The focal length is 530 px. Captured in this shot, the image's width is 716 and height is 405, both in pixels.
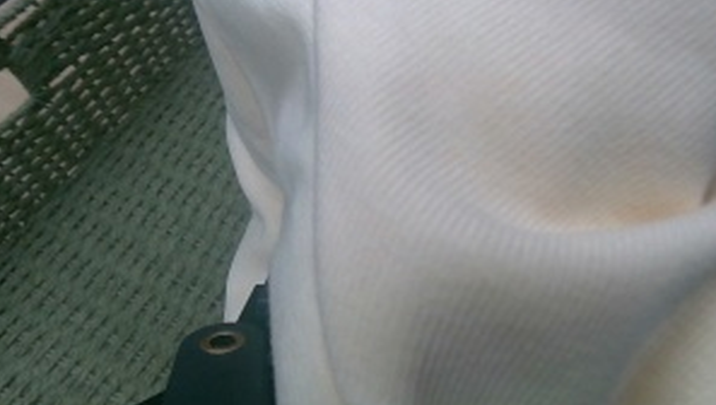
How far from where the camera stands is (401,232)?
5.3cm

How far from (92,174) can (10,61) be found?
96mm

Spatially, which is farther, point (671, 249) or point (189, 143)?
point (189, 143)

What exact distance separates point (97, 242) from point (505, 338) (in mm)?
348

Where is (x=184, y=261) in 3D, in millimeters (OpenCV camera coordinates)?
(-109, 37, 334)

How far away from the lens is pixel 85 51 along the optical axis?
1.129 feet

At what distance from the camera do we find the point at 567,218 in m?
0.052

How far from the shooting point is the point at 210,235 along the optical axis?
0.343 m

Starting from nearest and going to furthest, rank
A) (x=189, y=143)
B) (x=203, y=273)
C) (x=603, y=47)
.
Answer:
(x=603, y=47) < (x=203, y=273) < (x=189, y=143)

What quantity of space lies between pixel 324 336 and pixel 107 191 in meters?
0.349

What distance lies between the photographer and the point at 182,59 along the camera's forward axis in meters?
0.423

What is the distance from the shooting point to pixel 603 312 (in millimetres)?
51

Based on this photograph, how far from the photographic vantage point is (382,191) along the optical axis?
0.053 m

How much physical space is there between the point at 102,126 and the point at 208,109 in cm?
7.4

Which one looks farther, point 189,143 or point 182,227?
point 189,143

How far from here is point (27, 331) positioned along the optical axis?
1.048ft

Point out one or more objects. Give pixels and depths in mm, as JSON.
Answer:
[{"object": "cloth", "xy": [526, 208], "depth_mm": 51}, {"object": "basket", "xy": [20, 244], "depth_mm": 351}]

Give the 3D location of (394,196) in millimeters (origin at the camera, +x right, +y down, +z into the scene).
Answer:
(4, -1, 53)
